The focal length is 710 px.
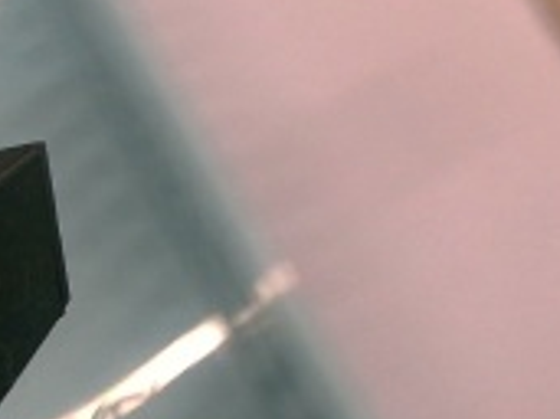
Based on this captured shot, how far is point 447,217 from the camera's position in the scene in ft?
0.72

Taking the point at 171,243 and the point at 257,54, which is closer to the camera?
the point at 171,243

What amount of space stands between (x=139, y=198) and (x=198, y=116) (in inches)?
1.29

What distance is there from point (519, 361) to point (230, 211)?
9.7cm

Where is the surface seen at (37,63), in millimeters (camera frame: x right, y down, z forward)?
(-77, -47, 234)

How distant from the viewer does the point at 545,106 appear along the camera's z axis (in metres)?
0.23

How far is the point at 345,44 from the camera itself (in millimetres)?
240

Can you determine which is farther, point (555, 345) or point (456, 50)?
point (456, 50)

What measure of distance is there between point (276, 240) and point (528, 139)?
0.298 feet

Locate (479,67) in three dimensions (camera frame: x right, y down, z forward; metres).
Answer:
(0.069, -0.049, 0.239)

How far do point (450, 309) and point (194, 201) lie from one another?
84mm

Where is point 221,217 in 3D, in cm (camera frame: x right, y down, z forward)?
(-1.7, 0.2, 21.8)

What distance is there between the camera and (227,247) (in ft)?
0.70

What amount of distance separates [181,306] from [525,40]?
0.15m

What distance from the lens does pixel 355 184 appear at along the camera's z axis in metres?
0.22

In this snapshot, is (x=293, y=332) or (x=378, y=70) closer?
(x=293, y=332)

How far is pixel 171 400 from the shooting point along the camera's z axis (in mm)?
198

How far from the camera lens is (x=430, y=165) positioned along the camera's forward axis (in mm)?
225

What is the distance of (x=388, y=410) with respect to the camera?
198 millimetres

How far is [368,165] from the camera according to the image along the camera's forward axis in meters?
0.23

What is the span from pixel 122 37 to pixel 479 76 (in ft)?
0.40
